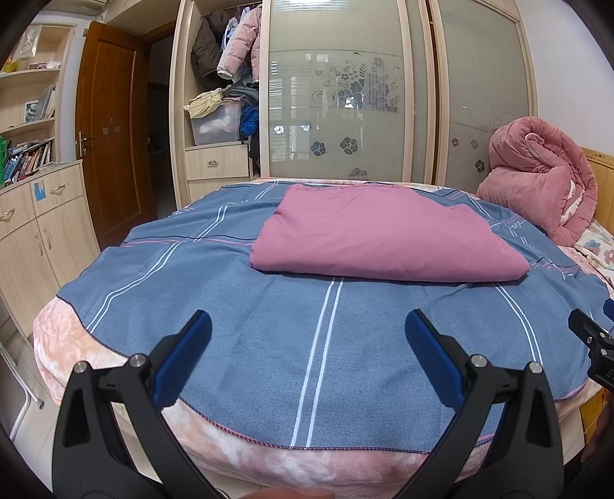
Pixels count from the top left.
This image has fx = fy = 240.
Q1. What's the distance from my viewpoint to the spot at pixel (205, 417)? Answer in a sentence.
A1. The distance from the camera to the spot at pixel (205, 417) is 153 millimetres.

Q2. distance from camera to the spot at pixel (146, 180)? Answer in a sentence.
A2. In this image, the depth of the spot at pixel (146, 180) is roughly 1855 millimetres.

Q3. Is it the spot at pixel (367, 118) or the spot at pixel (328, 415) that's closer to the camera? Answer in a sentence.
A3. In the comparison between the spot at pixel (367, 118) and the spot at pixel (328, 415), the closer to the camera is the spot at pixel (328, 415).

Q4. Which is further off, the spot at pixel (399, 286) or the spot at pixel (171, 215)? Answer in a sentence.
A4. Measured from the camera, the farther of the spot at pixel (399, 286) and the spot at pixel (171, 215) is the spot at pixel (171, 215).

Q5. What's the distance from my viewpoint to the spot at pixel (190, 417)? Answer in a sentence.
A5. The distance between the camera and the spot at pixel (190, 417) comes out to 149 millimetres.

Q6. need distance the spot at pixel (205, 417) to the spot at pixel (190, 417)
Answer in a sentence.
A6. As the crow flies, the spot at pixel (205, 417) to the spot at pixel (190, 417) is 15 millimetres.

